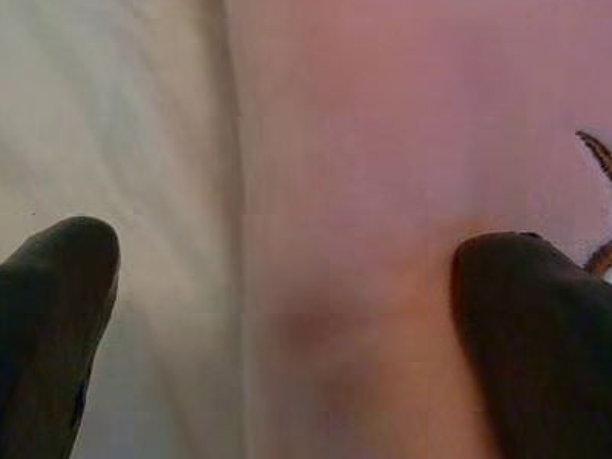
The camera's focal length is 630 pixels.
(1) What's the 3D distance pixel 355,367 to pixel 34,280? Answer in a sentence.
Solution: The real-world distance between pixel 355,367 and pixel 34,280 is approximately 4.9 centimetres.
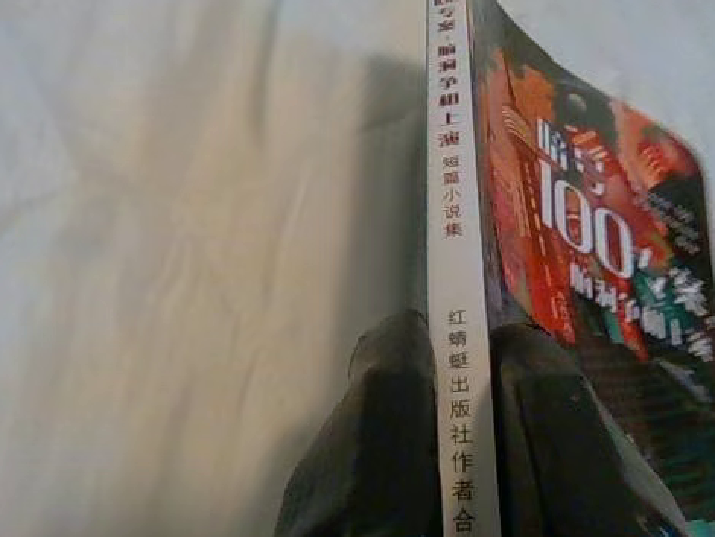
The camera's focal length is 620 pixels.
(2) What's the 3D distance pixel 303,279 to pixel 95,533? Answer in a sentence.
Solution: The real-world distance between pixel 303,279 and pixel 95,533 is approximately 7.2 centimetres.
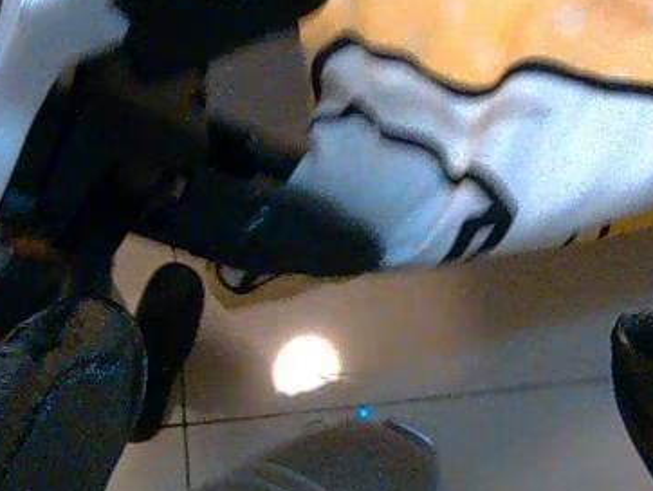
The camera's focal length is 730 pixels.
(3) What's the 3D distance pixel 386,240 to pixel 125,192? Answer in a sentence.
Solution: The real-world distance between pixel 386,240 and pixel 125,192 is approximately 8.5 centimetres.
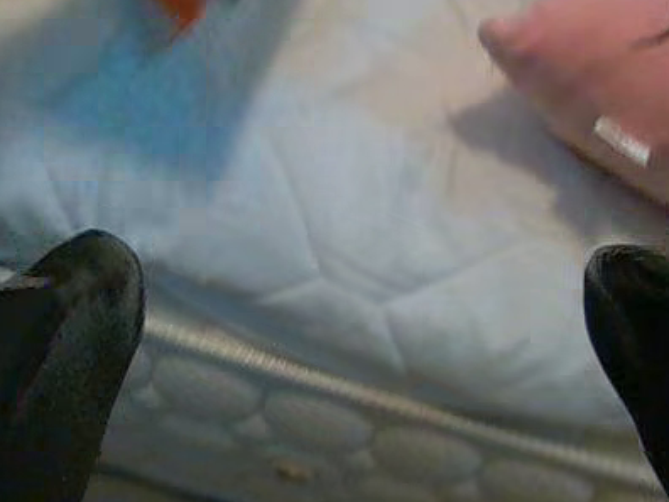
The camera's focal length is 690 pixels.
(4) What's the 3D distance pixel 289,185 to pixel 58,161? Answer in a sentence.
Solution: The real-world distance between pixel 289,185 and pixel 58,161 is approximately 12.1 centimetres.
